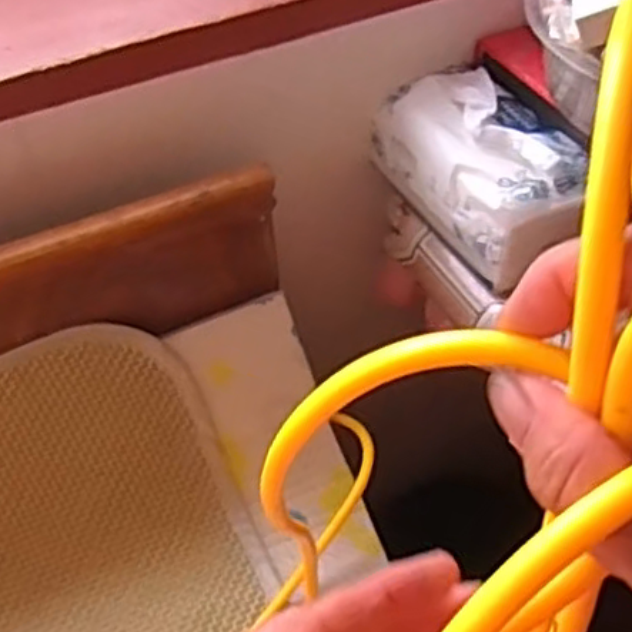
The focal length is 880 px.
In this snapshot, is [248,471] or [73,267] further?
[248,471]

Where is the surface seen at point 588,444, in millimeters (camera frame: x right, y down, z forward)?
(57, 27, 188)

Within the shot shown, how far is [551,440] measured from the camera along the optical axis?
0.632 ft

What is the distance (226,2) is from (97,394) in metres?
0.288

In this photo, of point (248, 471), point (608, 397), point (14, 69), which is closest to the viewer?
point (608, 397)

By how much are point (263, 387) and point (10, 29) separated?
307 mm

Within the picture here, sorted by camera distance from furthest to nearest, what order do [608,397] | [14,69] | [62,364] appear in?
[62,364] > [14,69] > [608,397]

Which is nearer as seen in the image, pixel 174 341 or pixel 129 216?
pixel 129 216

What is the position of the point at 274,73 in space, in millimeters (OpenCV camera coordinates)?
(-31, -180, 654)

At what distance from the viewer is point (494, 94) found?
631mm

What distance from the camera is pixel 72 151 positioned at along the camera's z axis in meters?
0.621

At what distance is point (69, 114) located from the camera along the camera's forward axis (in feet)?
1.961

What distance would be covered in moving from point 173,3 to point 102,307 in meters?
0.212

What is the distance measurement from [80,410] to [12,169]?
0.581 feet

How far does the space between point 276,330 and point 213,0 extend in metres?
0.237

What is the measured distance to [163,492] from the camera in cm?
66.2

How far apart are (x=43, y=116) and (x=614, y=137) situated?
48.4 centimetres

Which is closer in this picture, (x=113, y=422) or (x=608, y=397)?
(x=608, y=397)

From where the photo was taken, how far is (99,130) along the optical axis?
0.620m

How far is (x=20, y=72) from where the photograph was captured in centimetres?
54.6

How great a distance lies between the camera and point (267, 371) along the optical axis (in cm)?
66.7

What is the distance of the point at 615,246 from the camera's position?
7.11 inches

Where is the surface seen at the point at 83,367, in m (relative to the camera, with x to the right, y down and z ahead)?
(-0.166, 0.036, 0.622)
